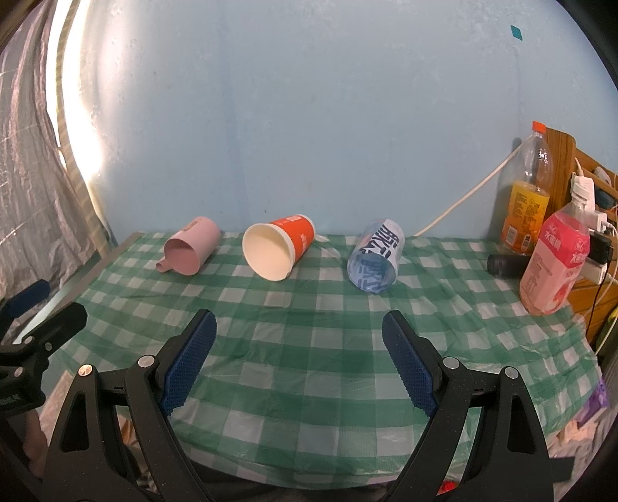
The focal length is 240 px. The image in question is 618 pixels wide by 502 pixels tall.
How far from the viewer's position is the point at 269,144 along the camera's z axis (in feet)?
1.30

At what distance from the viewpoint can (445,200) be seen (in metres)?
0.39

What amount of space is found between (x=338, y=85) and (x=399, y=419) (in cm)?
45.4

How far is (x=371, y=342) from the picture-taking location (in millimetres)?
250

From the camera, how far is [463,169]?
0.35m

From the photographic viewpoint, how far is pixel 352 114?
0.34m

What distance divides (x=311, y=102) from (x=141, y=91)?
15.33 inches

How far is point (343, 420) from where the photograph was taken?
17.5 cm

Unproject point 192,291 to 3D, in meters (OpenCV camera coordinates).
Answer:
(-0.170, 0.063, 0.344)

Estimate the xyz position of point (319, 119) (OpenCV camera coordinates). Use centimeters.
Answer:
(3.1, -22.1, 35.8)

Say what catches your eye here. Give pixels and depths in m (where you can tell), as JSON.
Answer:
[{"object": "orange paper cup", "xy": [280, 249], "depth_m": 0.343}, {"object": "blue-printed clear cup", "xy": [375, 259]}, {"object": "pink plastic mug", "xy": [191, 249]}, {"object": "green-checked tablecloth", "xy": [309, 348], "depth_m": 0.252}]

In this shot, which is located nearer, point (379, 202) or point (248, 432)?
point (248, 432)

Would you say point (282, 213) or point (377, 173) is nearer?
point (377, 173)

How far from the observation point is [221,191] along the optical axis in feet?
1.51

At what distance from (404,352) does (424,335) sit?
0.20m

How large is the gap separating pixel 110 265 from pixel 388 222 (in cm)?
57.7

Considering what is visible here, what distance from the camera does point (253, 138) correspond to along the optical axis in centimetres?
39.2

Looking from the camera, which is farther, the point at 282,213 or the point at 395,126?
the point at 282,213
